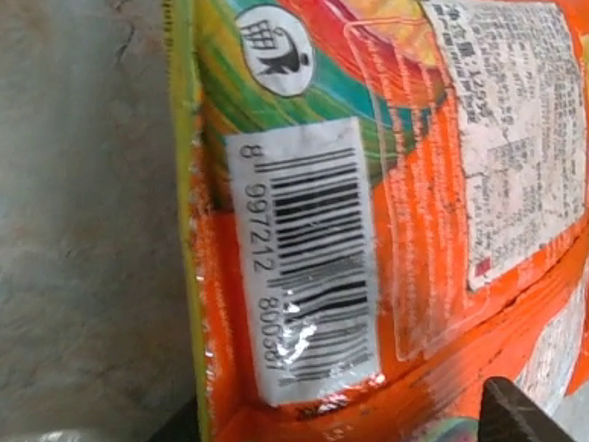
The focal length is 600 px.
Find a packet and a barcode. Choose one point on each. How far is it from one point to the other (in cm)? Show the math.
Packet: at (391, 148), depth ≈ 8.2 cm
Barcode: at (305, 217), depth ≈ 7.4 cm
Difference in the image plane ≈ 1.5 cm
Depth difference = 8.2 − 7.4 = 0.8 cm
Total distance = √(difference in the image plane² + depth difference²) = √(1.5² + 0.8²) = 1.7 cm
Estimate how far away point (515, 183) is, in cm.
10.7
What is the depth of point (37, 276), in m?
0.072
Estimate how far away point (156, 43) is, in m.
0.079
